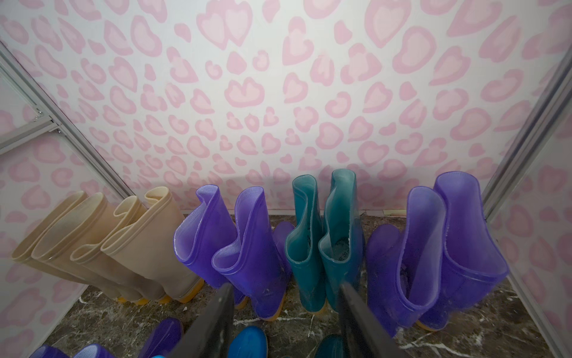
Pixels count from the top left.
Q1. Determine if the end effector, advanced 95 millimetres along its pointing direction, would still be short of the purple boot at pixel x=205, y=233.
A1. Yes.

Q2. The teal boot at pixel x=302, y=248 is on the left or the right of the end effector?
A2. right

Q3. Looking down the gripper's axis, how far ahead of the tips is the teal boot at pixel x=302, y=248?
A3. Roughly 164 millimetres ahead of the tips.

